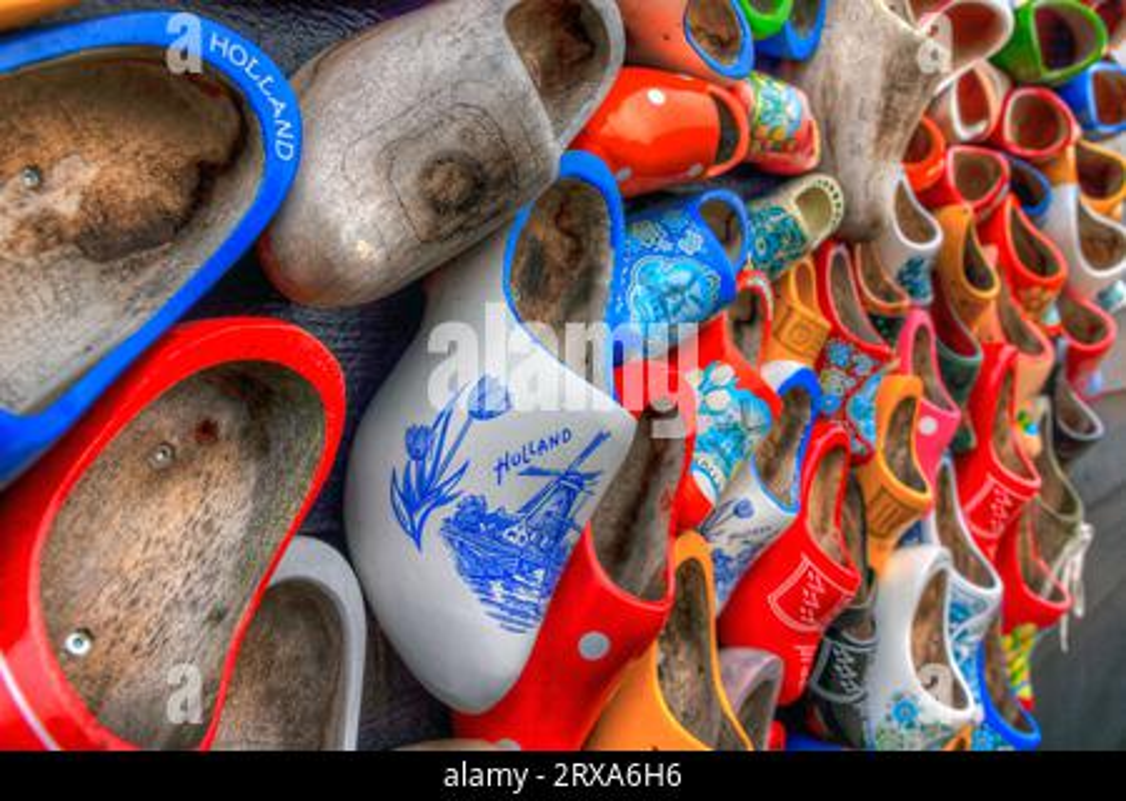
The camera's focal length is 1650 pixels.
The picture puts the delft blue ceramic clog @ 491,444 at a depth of seventy-four centimetres.
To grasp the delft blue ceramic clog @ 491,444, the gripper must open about eleven centimetres.
